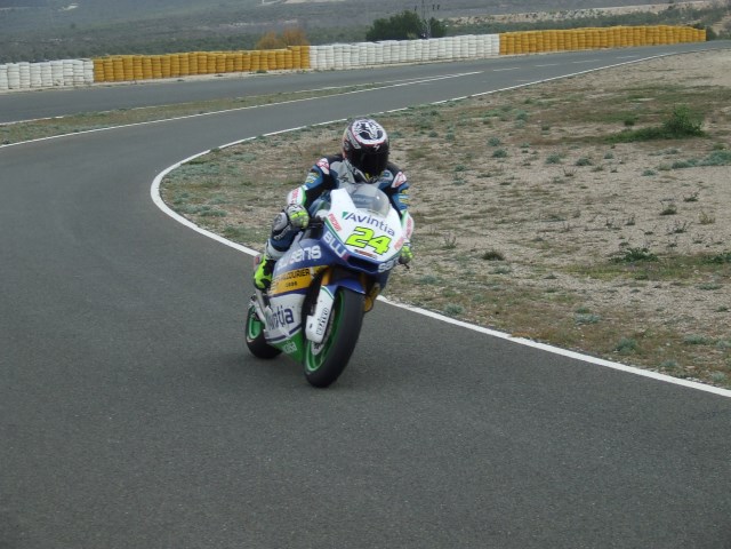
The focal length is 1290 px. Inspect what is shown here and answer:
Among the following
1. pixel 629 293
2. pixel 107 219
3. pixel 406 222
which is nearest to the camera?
pixel 406 222

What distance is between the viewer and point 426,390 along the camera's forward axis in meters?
8.45

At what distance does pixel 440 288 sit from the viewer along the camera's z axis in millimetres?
12781

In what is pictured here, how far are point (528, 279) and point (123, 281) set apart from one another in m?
4.11

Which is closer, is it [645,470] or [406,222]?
[645,470]

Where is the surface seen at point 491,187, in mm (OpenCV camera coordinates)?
(2083, -1442, 21375)

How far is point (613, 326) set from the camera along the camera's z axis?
10.9 metres

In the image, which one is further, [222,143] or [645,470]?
[222,143]

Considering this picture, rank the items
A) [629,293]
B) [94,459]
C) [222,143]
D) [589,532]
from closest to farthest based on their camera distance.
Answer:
[589,532] → [94,459] → [629,293] → [222,143]

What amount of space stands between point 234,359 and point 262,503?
3.35 m

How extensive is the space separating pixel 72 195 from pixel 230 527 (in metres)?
15.2

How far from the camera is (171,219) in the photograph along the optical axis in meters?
17.8

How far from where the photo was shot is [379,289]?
875 centimetres

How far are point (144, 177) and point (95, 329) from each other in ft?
42.0

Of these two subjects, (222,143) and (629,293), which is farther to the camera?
(222,143)

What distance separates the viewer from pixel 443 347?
32.4 ft

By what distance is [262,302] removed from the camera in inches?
366

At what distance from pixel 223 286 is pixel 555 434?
5.85 metres

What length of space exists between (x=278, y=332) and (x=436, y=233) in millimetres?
8313

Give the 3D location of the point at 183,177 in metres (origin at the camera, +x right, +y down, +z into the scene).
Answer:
(-3.24, -1.72, 23.06)

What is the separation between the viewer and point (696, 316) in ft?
37.1

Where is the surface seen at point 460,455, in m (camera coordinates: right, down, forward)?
(0.51, 0.98, 6.98)

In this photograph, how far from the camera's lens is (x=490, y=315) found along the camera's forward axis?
11.4 meters
